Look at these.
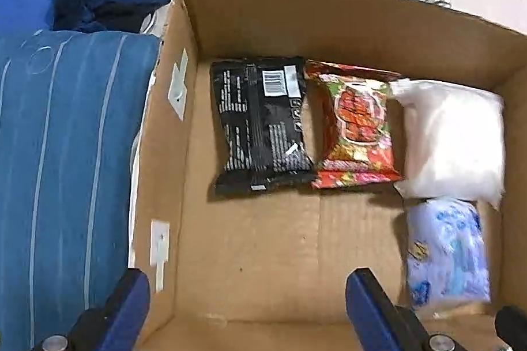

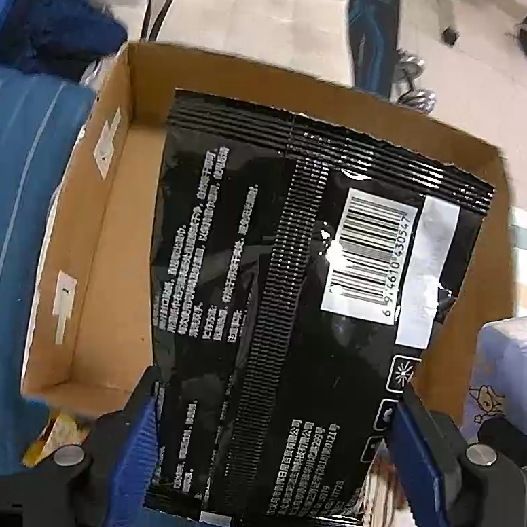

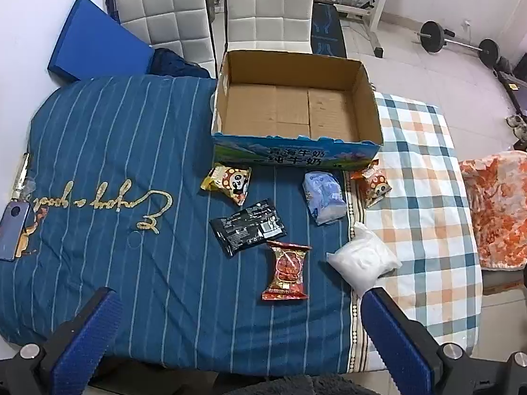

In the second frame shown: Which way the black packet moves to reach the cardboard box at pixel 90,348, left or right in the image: left.
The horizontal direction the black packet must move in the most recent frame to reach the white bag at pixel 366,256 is right.
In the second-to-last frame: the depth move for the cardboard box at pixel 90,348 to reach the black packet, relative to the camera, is closer
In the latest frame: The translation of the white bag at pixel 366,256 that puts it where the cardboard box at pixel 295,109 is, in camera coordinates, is 9.9 cm to the left, 33.3 cm up and 18.5 cm forward.
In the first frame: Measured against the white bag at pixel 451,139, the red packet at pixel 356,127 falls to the left in the image.
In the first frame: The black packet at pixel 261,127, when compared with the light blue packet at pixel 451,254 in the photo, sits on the left.
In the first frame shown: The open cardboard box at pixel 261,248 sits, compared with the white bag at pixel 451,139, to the left in the photo.
